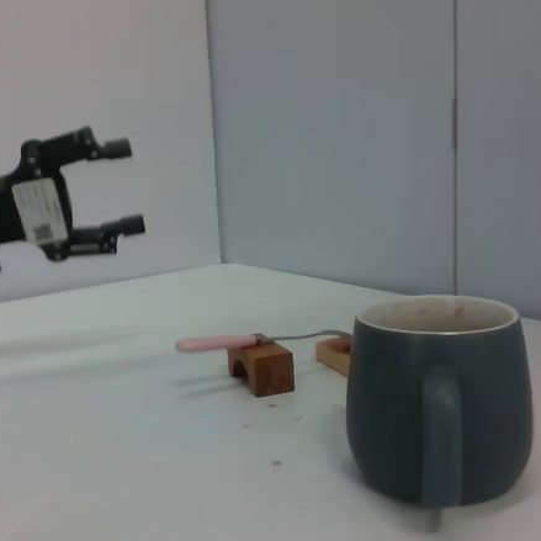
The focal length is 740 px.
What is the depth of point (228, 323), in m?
0.74
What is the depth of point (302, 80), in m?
0.88
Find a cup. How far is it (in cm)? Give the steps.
Location: (438, 387)
Opposite edges: (348, 402), (531, 402)
Apparent size = 531 − 348 = 183 px
Real size ≈ 8.6 cm
Distance = focal length × real size ÷ apparent size = 740 × 8.6 ÷ 183 = 34.8 cm
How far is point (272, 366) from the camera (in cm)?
52.1
